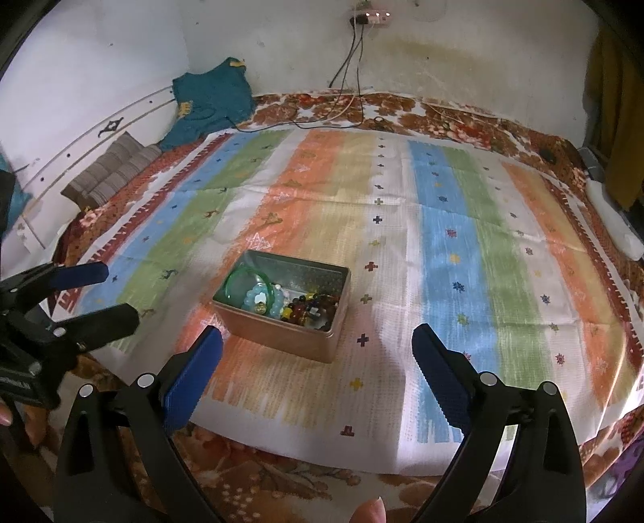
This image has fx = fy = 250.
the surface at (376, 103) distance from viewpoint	86.0 centimeters.
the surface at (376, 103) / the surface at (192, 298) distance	98.5 centimeters.
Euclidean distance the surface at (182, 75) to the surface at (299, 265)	138.1 centimeters.
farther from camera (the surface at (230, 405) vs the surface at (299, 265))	The surface at (299, 265).
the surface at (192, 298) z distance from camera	32.4 centimeters.
